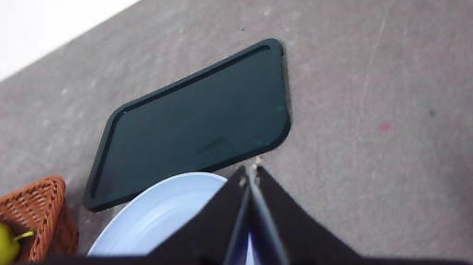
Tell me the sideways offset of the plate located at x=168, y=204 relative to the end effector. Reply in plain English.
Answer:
Around 3.2 inches left.
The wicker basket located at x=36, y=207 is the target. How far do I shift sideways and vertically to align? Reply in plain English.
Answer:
That's 9.5 inches left and 8.4 inches down.
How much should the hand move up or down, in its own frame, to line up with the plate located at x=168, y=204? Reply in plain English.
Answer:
The gripper should go 6.7 inches down.
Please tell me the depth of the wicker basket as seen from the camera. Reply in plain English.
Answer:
Its depth is about 18.4 inches.
